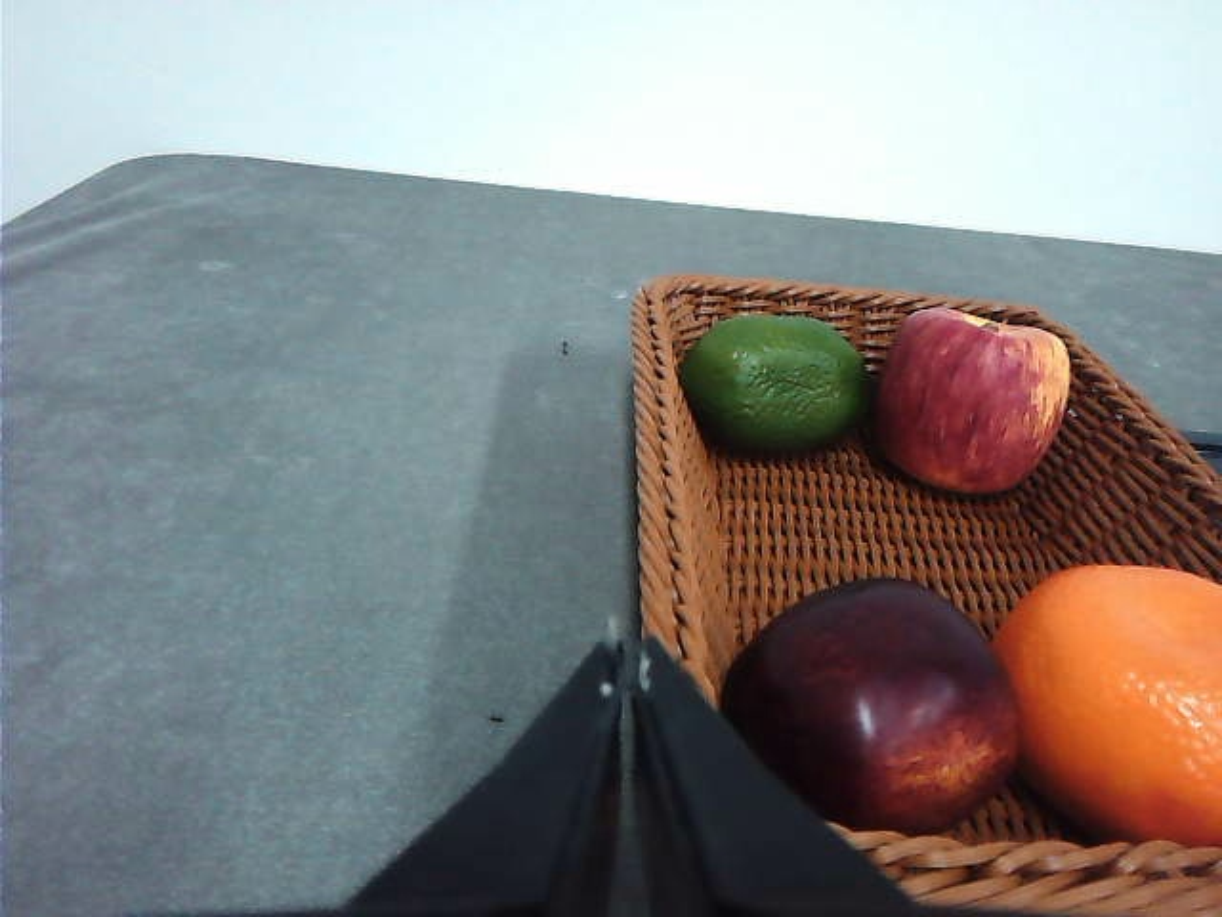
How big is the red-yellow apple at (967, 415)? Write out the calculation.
Actual size ≈ 6.6 cm
Edges: (951, 490), (988, 322)
Size in pixels = √((988 - 951)² + (490 - 322)²) = 172 px
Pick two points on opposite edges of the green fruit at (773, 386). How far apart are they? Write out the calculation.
Actual size ≈ 5.6 cm
Edges: (773, 316), (773, 451)
Size in pixels = 451 - 316 = 135 px
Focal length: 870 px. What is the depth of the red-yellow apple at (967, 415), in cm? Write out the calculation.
Depth = focal length · actual size / size in pixels = 870 · 6.6 / 172 = 33.4 cm
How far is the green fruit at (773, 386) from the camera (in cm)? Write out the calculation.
Depth = focal length · actual size / size in pixels = 870 · 5.6 / 135 = 36.1 cm
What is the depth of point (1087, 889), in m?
0.159
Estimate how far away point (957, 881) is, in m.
0.159
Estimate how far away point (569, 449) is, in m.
0.386
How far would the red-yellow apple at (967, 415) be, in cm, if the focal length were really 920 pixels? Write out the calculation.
Depth = focal length · actual size / size in pixels = 920 · 6.6 / 172 = 35.3 cm
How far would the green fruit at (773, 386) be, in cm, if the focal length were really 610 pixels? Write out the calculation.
Depth = focal length · actual size / size in pixels = 610 · 5.6 / 135 = 25.3 cm
